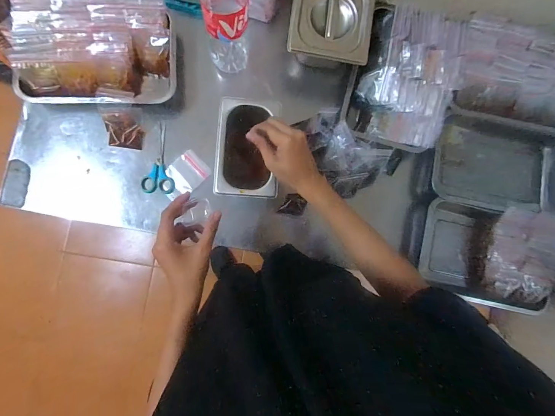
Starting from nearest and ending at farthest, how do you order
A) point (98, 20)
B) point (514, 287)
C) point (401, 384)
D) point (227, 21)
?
point (401, 384), point (227, 21), point (98, 20), point (514, 287)

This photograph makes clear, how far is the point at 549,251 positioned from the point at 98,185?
989mm

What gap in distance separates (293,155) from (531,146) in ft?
2.069

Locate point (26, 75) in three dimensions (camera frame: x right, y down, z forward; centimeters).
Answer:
(-48.8, -25.7, 58.1)

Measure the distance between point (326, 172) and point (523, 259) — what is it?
1.558 ft

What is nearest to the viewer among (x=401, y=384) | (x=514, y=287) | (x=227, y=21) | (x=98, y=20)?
(x=401, y=384)

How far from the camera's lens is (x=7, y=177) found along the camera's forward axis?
62.4cm

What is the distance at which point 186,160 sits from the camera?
2.140 feet

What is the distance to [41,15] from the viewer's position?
0.587 metres

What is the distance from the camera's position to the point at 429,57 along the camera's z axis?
2.153 feet

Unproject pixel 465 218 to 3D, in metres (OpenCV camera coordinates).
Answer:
(0.424, 0.024, 0.674)

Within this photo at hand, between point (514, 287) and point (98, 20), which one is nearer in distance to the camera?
point (98, 20)

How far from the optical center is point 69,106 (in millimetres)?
626

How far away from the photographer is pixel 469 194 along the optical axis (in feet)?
2.266

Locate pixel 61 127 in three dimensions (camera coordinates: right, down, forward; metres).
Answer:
(-0.456, -0.169, 0.631)

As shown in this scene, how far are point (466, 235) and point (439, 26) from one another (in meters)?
0.465

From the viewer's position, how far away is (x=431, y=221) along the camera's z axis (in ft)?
2.270

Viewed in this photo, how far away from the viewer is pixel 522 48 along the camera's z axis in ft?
2.228

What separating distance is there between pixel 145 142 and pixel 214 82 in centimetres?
21.5

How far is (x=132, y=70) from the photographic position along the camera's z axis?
0.620m

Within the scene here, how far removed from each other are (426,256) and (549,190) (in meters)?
0.322

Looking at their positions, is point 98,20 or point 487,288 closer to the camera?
point 98,20
